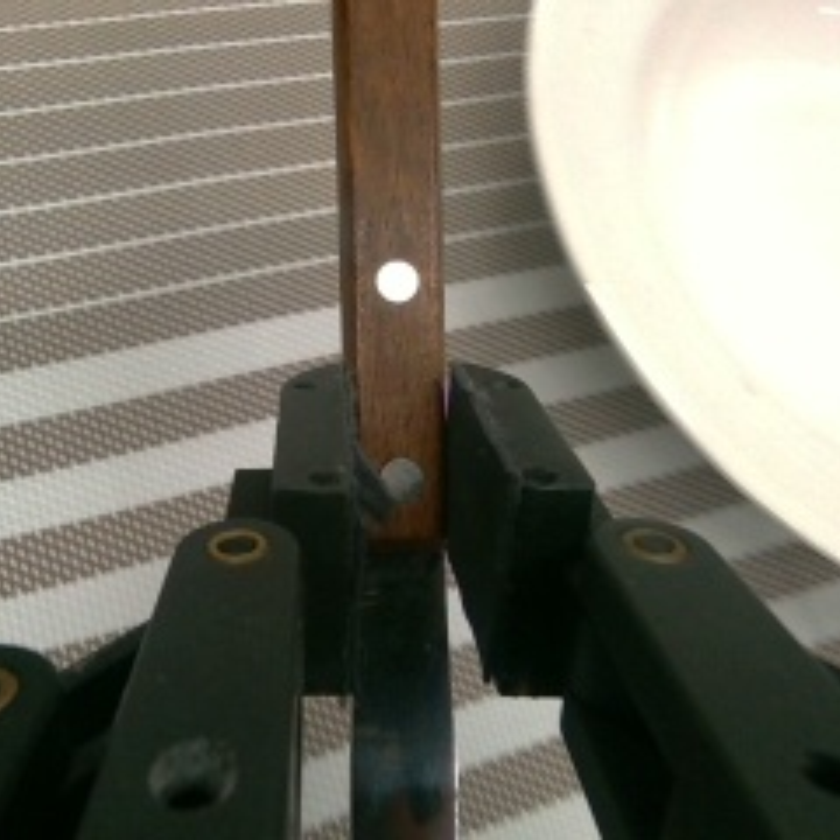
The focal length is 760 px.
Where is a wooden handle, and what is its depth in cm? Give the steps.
Position in the image: (386, 78)
Edge pixels: (340, 274), (438, 271)
Span in pixels = √((438 − 340)² + (274 − 271)²) = 98 px
Physical span ≈ 1.3 cm
Depth = focal length × physical span ÷ span in pixels = 760 × 1.3 ÷ 98 = 10.1 cm
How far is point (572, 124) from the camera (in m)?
0.161
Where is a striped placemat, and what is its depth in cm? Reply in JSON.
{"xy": [82, 145], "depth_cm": 17.8}
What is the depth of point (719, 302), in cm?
18.4
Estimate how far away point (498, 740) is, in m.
0.152
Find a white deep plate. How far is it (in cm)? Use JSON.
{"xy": [803, 148], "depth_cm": 20.6}
